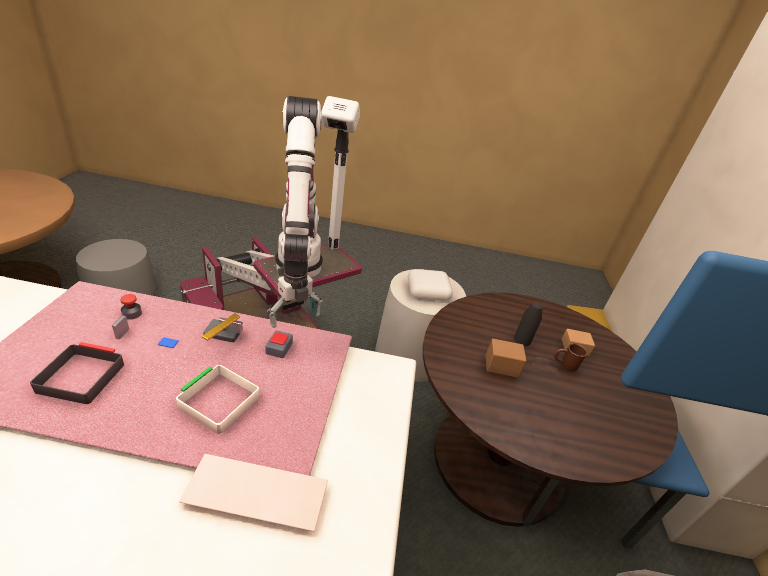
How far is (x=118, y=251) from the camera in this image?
2.451 meters

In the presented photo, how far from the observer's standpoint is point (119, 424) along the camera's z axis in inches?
42.11

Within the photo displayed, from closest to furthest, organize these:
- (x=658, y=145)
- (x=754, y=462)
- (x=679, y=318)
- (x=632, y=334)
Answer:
(x=679, y=318)
(x=754, y=462)
(x=632, y=334)
(x=658, y=145)

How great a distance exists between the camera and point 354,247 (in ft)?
11.156

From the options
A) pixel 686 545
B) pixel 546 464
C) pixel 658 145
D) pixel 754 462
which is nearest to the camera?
pixel 546 464

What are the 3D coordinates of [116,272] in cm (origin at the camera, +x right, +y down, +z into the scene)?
(-142.3, -8.2, 231.8)

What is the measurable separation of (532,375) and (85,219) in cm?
325.7

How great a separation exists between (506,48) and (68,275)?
3115mm

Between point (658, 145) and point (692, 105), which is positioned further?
point (658, 145)

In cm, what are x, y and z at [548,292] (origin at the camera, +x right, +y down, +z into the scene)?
(123.3, 3.4, 326.6)

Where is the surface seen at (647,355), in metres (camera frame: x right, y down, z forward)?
(0.703, 0.180, 1.163)

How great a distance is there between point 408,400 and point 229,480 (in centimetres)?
52.4

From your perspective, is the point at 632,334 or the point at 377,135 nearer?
the point at 632,334

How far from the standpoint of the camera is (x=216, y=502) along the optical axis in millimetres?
946

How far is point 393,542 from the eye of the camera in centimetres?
95.2

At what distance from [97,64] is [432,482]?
3731 mm

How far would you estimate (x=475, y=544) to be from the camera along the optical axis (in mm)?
1698

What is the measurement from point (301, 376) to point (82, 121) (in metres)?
3.567

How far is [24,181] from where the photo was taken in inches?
94.37

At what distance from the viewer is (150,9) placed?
3021mm

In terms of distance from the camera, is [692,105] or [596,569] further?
[692,105]

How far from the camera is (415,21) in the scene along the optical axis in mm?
2846

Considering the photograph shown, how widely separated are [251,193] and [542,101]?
2379mm
